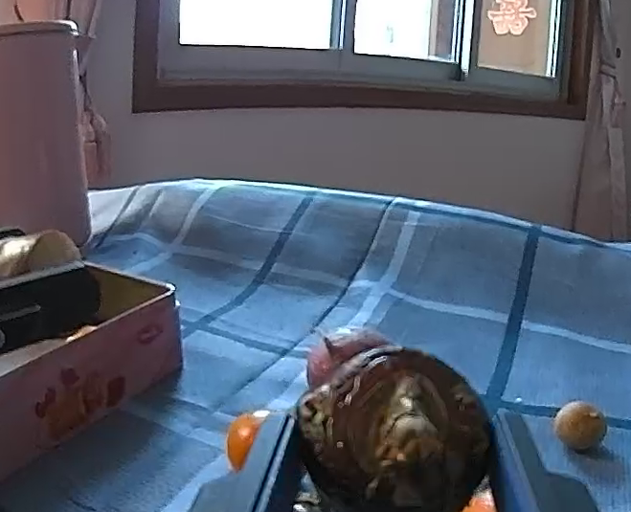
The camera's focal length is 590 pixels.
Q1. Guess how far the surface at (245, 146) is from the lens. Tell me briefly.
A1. Roughly 1.44 m from the viewpoint.

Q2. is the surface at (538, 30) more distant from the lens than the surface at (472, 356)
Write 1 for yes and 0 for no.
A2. 1

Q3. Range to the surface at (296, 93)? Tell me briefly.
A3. I'd say 1.48 m.

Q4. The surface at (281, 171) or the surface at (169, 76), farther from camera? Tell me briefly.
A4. The surface at (281, 171) is the farther one.

